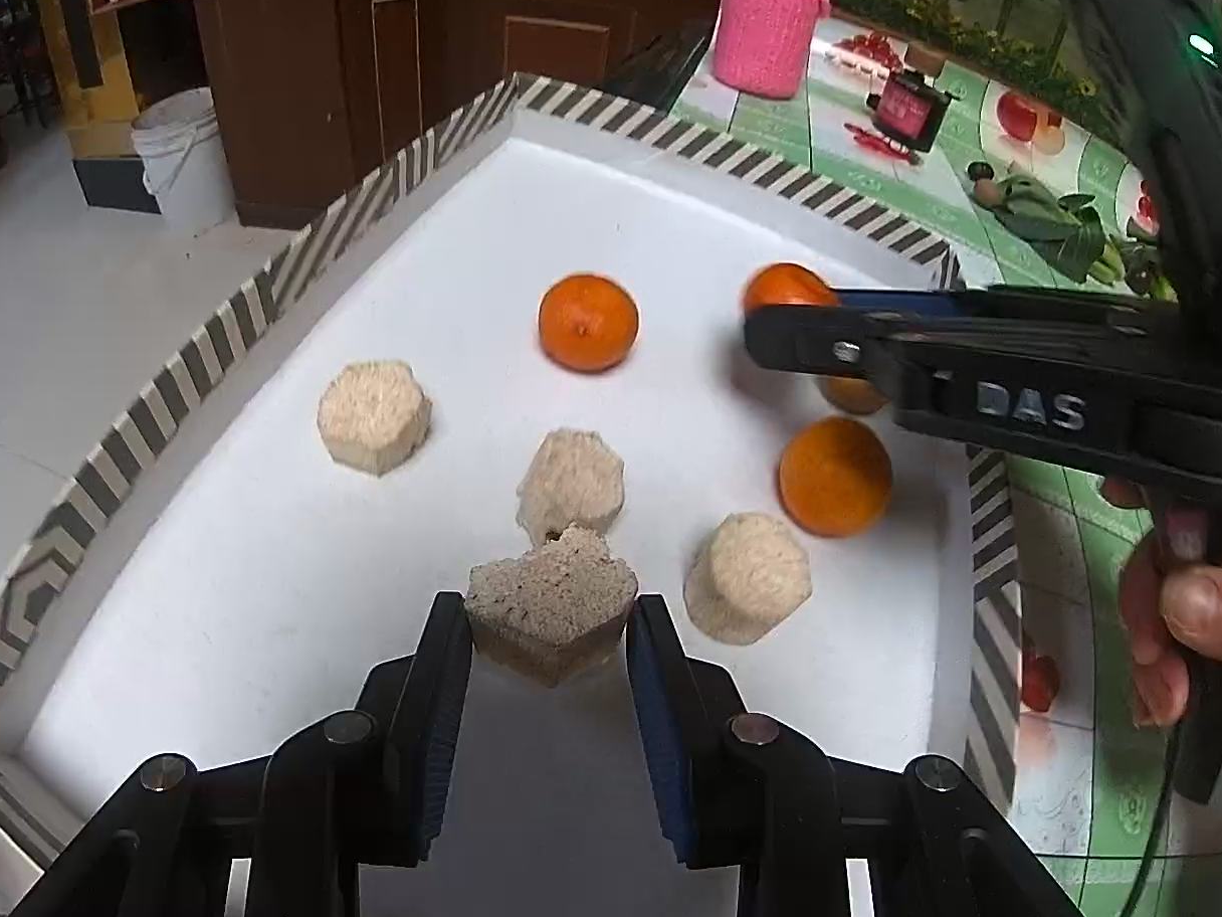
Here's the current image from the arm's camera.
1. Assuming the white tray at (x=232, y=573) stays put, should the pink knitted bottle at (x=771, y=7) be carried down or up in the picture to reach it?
down
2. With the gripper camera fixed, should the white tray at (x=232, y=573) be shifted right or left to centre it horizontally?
right
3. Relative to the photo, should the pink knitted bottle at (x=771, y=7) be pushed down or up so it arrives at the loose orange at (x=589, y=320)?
down
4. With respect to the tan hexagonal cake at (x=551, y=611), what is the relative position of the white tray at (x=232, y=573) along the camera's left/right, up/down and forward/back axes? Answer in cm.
left by 8 cm, up by 0 cm, forward by 2 cm
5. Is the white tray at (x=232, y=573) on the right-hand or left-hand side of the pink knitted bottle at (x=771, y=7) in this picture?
left
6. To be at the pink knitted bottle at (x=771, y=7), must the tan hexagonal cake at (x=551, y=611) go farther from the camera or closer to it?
farther
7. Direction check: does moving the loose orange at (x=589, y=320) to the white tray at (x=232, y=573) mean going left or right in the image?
left
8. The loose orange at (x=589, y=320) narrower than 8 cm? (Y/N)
Y
